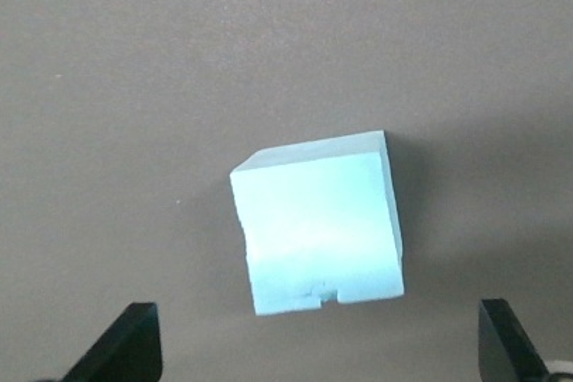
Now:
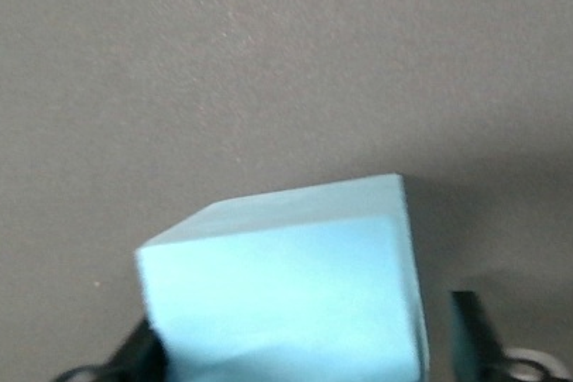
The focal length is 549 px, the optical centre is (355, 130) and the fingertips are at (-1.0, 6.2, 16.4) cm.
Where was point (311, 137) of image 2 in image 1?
[329, 104]
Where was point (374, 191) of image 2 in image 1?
[369, 140]
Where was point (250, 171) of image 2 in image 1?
[286, 127]
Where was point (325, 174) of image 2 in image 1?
[337, 129]
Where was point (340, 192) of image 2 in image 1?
[347, 141]
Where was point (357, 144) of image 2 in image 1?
[360, 110]
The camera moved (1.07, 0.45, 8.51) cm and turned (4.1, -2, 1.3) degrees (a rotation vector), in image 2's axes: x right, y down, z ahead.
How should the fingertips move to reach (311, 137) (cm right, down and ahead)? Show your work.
In image 1: (329, 104)
Lens distortion: small
With the camera's turn undone = (329, 104) rotated by (-4.1, 2, -1.3) degrees = (348, 144)
Shift in x = 348 - 311 = 37 px
Pixels from centre = 348 - 355 = -7 px
Depth = (focal length * move right - pixels from centre * move ahead) / shift = (549 * 1.07 - (-7) * 8.51) / 37 = (587.43 - (-59.57)) / 37 = 647 / 37 = 17.5 cm
Right of the camera = (x - centre x) * depth / focal length = (311 - 355) * 17.5 / 549 = -1.4 cm
Down from the camera = (y - centre y) * depth / focal length = (137 - 130) * 17.5 / 549 = 0.2 cm
Offset = (right, down, depth) - fingertips = (-1.4, 0.2, 17.5) - (-1.0, 6.2, 16.4) = (-0.4, -6.0, 1.1) cm
Between the fingers? no
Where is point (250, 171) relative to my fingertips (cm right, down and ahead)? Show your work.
In image 1: (286, 127)
Lens distortion: small
With the camera's turn undone = (286, 127) rotated by (-4.1, 2, -1.3) degrees = (306, 168)
Shift in x = 306 - 250 = 56 px
Pixels from centre = 306 - 355 = -49 px
Depth = (focal length * move right - pixels from centre * move ahead) / shift = (549 * 1.07 - (-49) * 8.51) / 56 = (587.43 - (-416.99)) / 56 = 1004.42 / 56 = 17.9 cm
Right of the camera = (x - centre x) * depth / focal length = (250 - 355) * 17.9 / 549 = -3.4 cm
Down from the camera = (y - centre y) * depth / focal length = (171 - 130) * 17.9 / 549 = 1.3 cm
Offset = (right, down, depth) - fingertips = (-3.4, 1.3, 17.9) - (-1.0, 6.2, 16.4) = (-2.4, -4.9, 1.5) cm
Between the fingers? no
